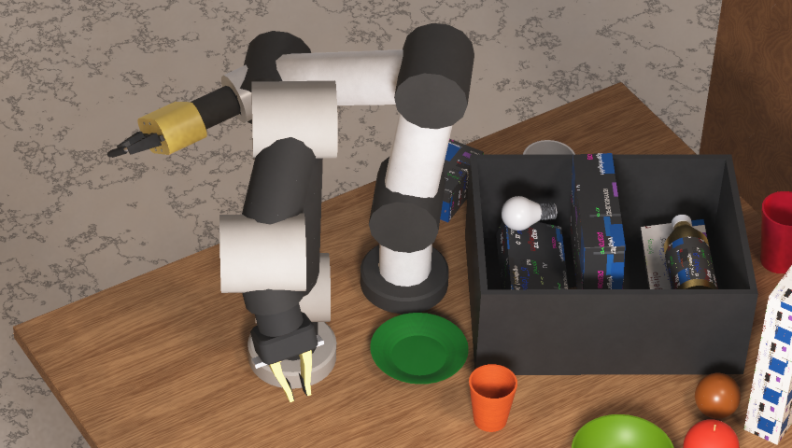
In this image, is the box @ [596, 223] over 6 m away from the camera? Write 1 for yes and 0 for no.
0

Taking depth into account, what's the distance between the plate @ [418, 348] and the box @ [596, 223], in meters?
Approximately 0.33 m

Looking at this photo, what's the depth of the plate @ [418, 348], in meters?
Approximately 3.69 m

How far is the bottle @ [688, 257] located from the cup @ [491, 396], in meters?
Approximately 0.36 m

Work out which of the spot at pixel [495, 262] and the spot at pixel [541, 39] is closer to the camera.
The spot at pixel [495, 262]

